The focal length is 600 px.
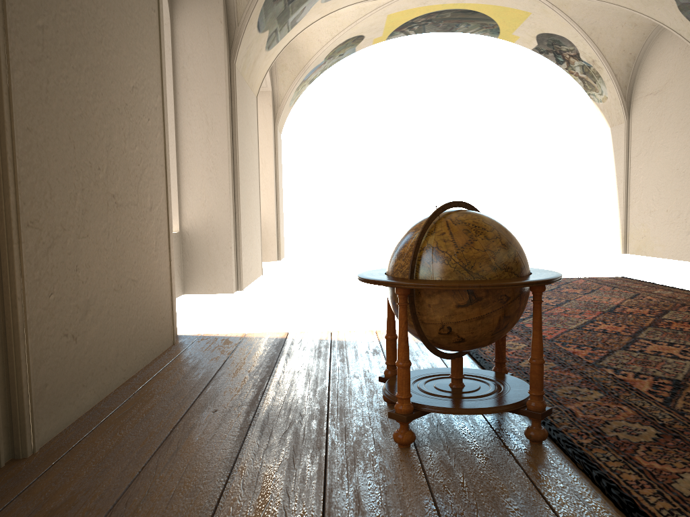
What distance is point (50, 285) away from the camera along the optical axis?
3.76 metres

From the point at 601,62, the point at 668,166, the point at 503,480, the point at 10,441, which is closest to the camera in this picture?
the point at 503,480

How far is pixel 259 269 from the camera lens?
45.8ft

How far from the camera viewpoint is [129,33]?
17.5 ft

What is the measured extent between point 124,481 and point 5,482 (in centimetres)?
63

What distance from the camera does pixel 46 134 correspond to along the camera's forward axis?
3761 mm

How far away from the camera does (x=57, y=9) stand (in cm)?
394

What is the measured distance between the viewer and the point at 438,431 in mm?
3741

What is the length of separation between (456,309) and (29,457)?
103 inches

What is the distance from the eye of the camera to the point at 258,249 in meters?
13.8

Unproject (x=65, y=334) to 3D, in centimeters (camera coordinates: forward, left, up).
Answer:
(397, 185, -42)

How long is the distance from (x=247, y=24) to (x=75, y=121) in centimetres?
741

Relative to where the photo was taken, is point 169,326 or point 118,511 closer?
point 118,511

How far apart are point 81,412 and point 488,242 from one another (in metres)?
3.00

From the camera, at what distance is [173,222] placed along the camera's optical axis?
10.7 meters

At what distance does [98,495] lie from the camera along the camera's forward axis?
2956 mm

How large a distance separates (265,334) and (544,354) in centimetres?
310

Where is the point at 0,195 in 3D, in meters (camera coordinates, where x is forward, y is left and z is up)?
(3.30, 1.91, 0.41)

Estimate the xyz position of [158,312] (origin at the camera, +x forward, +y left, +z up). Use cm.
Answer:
(601, 188, -43)

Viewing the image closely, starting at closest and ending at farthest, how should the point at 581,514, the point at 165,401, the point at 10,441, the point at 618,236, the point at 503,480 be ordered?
the point at 581,514 < the point at 503,480 < the point at 10,441 < the point at 165,401 < the point at 618,236

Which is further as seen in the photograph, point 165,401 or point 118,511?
point 165,401

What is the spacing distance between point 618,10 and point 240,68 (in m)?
11.1

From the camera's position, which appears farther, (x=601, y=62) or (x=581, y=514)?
(x=601, y=62)
